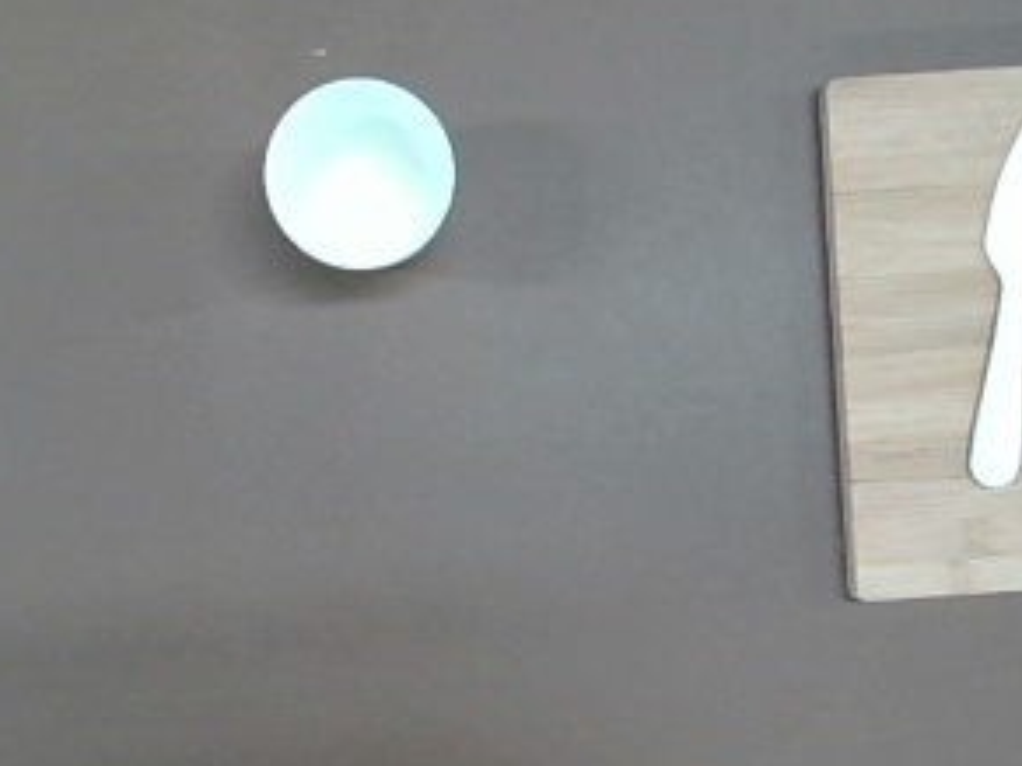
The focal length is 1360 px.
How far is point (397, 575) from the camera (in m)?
0.633
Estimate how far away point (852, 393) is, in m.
0.615
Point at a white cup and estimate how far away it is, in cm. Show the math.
Location: (362, 169)
Opposite edges: (264, 173), (453, 173)
Apparent size = 453 − 264 = 189 px
Physical size ≈ 7.9 cm
Depth = focal length × physical size / apparent size = 1360 × 7.9 / 189 = 56.8 cm
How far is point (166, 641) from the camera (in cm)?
63.5
